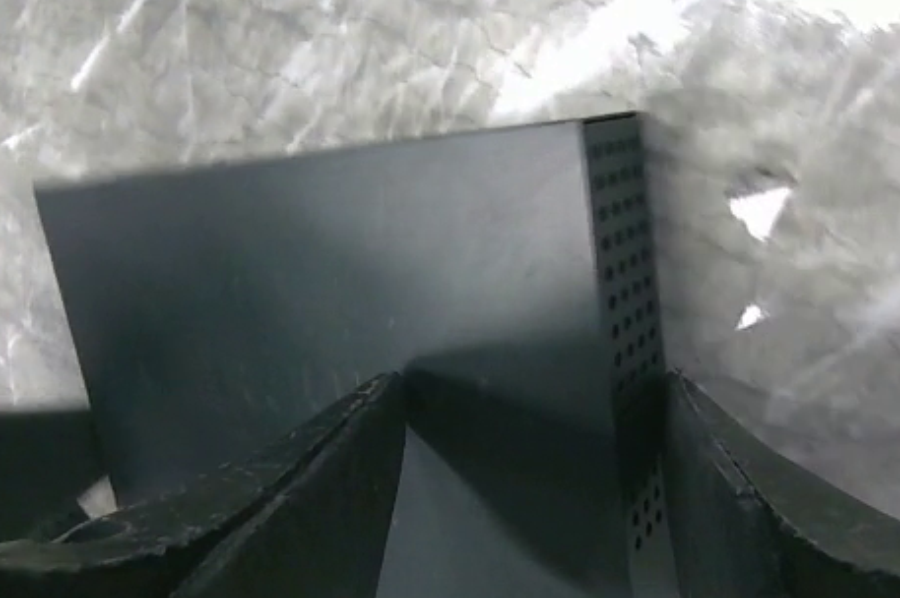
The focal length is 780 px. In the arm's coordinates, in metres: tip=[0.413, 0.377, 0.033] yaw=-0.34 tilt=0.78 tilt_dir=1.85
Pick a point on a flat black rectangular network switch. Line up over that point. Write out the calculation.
Flat black rectangular network switch: at (327, 282)
Spot straight below the gripper: (528, 392)
Offset right in the picture ~ -0.039 m
Offset up in the picture ~ 0.020 m
Picture right, in the arm's axes = (cos(yaw), sin(yaw)) = (cos(-0.34), sin(-0.34)) = (0.943, -0.333)
Picture up, in the arm's axes = (-sin(yaw), cos(yaw)) = (0.333, 0.943)
Move = offset right * picture right + offset up * picture up = -0.039 * (0.943, -0.333) + 0.020 * (0.333, 0.943) = (-0.030, 0.032) m
Goal = tip + move = (0.413, 0.377) + (-0.030, 0.032) = (0.383, 0.409) m
Distance to move = sqrt((-0.030)**2 + 0.032**2) = 0.044 m
Lined up to begin with (within 0.02 m)? 0.044 >= 0.02, so no
